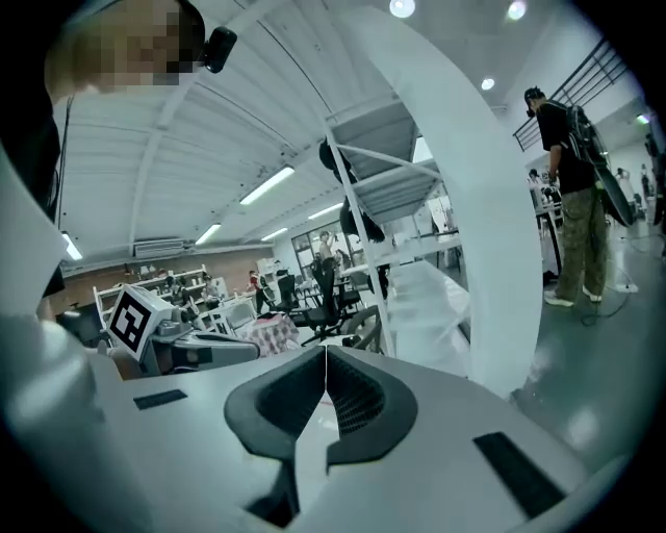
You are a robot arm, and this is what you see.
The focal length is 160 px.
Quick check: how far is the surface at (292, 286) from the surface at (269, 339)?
Somewhere around 184.6 cm.
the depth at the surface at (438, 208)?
The depth is 435.6 cm.
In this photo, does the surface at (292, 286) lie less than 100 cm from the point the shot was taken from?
nope
